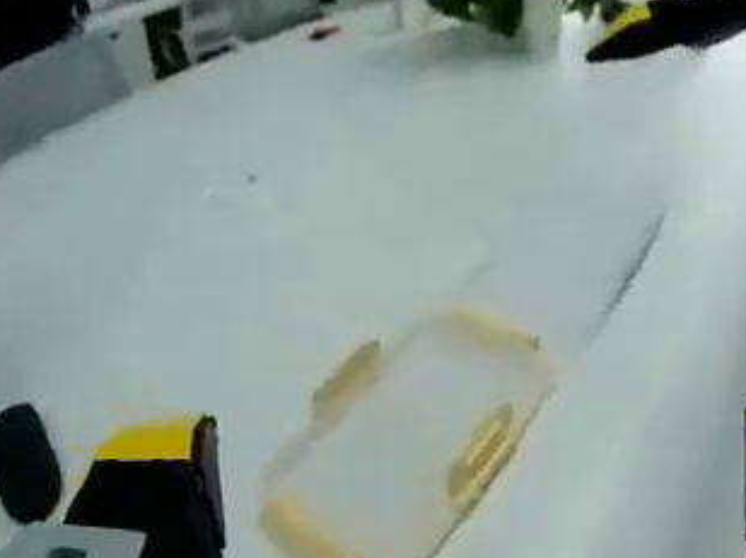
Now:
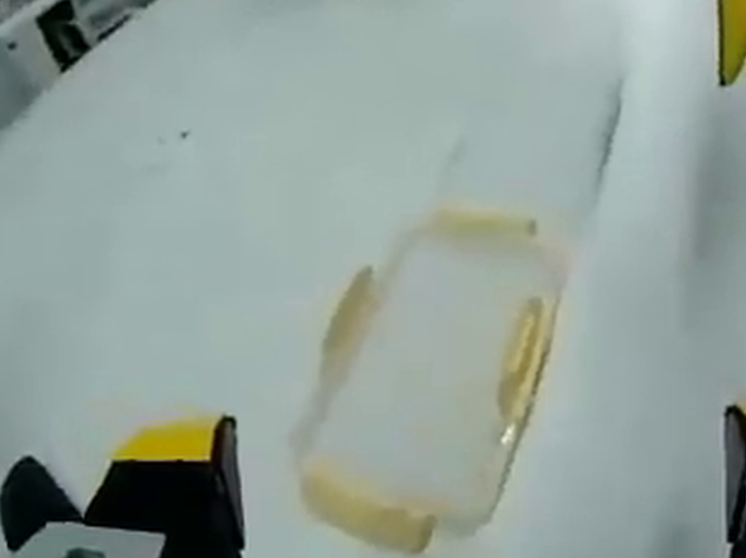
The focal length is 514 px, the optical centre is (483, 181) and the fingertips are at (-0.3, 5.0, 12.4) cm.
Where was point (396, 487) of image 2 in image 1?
[343, 532]
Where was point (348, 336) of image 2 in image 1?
[340, 397]
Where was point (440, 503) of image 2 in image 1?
[379, 556]
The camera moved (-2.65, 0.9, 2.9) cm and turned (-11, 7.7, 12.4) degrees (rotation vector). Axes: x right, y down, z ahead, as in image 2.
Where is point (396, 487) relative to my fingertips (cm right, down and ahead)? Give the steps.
Same point in image 1: (343, 532)
Lens distortion: too large to triangulate
Estimated depth ≈ 21.0 cm
Right of the camera ≈ -4.1 cm
Down from the camera ≈ 14.6 cm
Offset = (right, down, depth) - fingertips = (-4.1, 14.6, 21.0) - (-0.3, 5.0, 12.4) = (-3.8, 9.6, 8.6) cm
Is that point where the fingertips would close? no
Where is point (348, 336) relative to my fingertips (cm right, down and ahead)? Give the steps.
Same point in image 1: (340, 397)
Lens distortion: large, but it mostly cancels out here
With the camera's turn undone = (340, 397) rotated by (11, -7.7, -12.4) degrees = (314, 327)
Disparity in x = 314 - 348 = -34 px
Pixels from centre = 314 - 483 = -169 px
Depth = (focal length · move right - pixels from centre · move ahead) / disparity = (514 · (-2.65) - (-169) · 2.9) / (-34) = (-1362.1 - (-490.1)) / (-34) = -872 / (-34) = 25.6 cm
Right of the camera ≈ -7.1 cm
Down from the camera ≈ 8.2 cm
Offset = (right, down, depth) - fingertips = (-7.1, 8.2, 25.6) - (-0.3, 5.0, 12.4) = (-6.8, 3.2, 13.2) cm
Is that point where the fingertips would close? no
